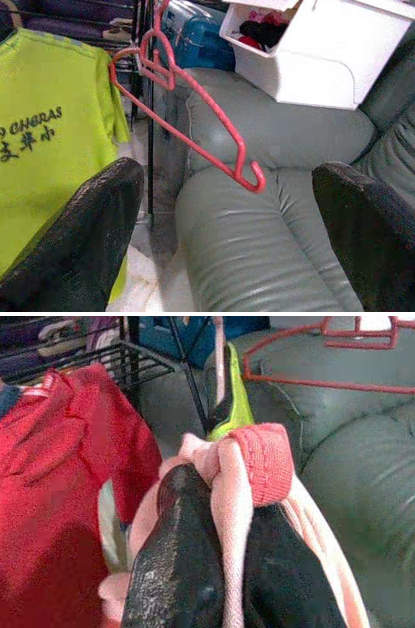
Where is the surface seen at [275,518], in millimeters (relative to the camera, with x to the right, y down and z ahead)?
(13, 9, 68)

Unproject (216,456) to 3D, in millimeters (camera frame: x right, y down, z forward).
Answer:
(2, -3, 76)

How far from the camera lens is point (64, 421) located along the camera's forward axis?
0.31m

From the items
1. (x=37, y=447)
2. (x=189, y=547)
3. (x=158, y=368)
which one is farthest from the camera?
(x=158, y=368)

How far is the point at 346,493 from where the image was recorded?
640 millimetres

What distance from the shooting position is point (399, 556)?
0.58 meters

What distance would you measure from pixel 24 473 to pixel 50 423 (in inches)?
2.05

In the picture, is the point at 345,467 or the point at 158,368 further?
the point at 158,368

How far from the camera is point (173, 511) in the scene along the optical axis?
0.224 ft

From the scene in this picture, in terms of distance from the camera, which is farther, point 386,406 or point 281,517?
point 386,406

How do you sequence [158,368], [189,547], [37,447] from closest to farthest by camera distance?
[189,547] < [37,447] < [158,368]

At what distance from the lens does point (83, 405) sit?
0.33 m

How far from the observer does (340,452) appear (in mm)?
651

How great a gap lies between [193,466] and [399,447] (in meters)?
0.64

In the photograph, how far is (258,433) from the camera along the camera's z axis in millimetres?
71

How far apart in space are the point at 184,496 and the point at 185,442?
37 millimetres

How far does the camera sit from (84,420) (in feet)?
1.08

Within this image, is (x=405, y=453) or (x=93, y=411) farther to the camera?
(x=405, y=453)

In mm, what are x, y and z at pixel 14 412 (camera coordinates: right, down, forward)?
(-158, -49, 279)

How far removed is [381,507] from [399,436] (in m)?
0.16

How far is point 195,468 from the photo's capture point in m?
0.09

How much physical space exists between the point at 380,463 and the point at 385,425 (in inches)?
5.09
